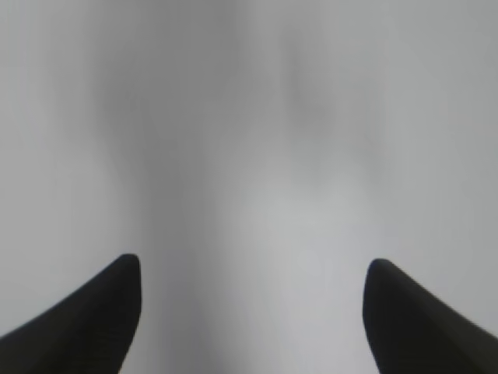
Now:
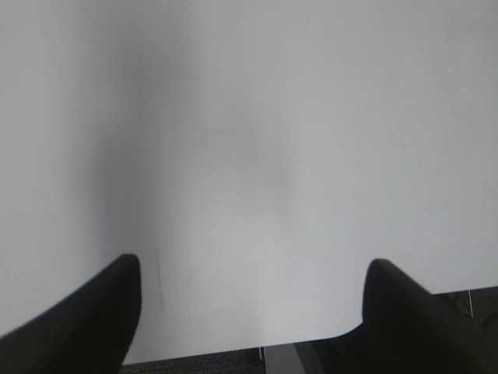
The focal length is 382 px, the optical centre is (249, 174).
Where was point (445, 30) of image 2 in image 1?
out of view
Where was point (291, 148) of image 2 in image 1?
out of view
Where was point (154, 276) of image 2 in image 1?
out of view
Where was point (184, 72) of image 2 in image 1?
out of view
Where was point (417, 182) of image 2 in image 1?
out of view
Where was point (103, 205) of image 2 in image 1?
out of view
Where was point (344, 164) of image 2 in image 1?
out of view
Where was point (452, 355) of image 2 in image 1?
on the gripper
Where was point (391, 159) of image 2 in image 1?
out of view
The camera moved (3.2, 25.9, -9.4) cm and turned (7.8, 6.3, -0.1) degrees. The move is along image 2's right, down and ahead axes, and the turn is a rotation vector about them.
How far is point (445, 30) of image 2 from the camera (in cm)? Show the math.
Match in image 1: out of view, so can't triangulate
Depth ≈ 31.6 cm
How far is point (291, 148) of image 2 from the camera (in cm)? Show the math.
Match in image 1: out of view, so can't triangulate
Depth ≈ 30.7 cm
